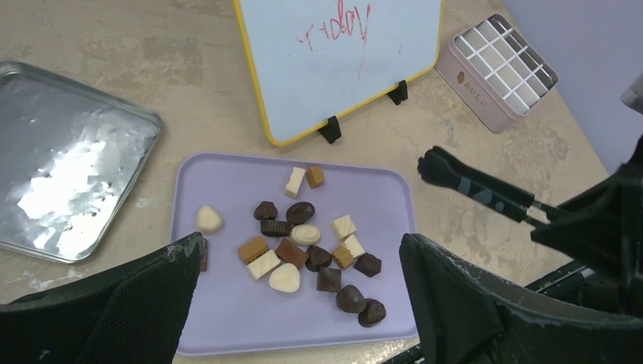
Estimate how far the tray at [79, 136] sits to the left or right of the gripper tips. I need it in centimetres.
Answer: left 26.6 cm
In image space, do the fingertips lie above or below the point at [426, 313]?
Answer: above
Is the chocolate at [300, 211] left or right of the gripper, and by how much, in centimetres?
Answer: left 2.3 cm
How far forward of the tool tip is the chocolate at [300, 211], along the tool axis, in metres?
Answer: 0.157 m
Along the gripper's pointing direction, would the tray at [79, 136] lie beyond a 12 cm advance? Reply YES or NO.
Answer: YES
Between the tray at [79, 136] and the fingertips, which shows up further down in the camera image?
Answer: the fingertips
